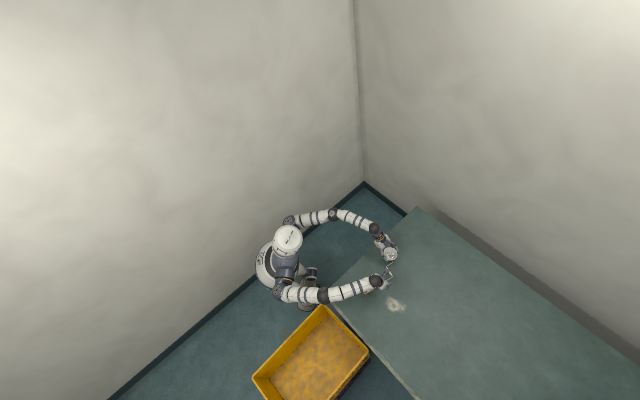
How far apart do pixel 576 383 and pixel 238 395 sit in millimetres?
2203

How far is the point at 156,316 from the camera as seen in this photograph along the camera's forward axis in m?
2.18

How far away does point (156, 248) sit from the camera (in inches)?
70.62

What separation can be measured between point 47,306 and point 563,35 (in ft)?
8.54

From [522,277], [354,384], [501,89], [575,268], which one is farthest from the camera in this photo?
[354,384]

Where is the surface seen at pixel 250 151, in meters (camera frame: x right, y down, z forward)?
(-0.434, -0.303, 1.832)

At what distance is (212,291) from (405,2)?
2413 millimetres

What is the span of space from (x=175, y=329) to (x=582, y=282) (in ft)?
9.45

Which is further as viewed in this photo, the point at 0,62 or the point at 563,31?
the point at 563,31

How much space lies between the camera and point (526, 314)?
63.64 inches

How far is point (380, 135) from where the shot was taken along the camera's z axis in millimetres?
2330

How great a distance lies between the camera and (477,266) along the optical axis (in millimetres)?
1793

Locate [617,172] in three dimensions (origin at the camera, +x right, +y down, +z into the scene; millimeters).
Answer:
(1198, -111, 1183)

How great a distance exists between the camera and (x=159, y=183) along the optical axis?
154.6cm

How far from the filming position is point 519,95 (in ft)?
4.22

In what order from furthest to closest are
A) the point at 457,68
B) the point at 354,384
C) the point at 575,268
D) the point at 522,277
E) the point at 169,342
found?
1. the point at 169,342
2. the point at 354,384
3. the point at 522,277
4. the point at 575,268
5. the point at 457,68

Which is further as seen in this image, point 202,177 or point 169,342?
point 169,342

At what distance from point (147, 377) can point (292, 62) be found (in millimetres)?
2788

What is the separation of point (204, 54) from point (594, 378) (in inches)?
94.38

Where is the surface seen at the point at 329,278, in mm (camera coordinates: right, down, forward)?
(88, 727, 2719)

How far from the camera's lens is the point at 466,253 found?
184.6 centimetres

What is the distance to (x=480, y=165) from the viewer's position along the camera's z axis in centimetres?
172.2
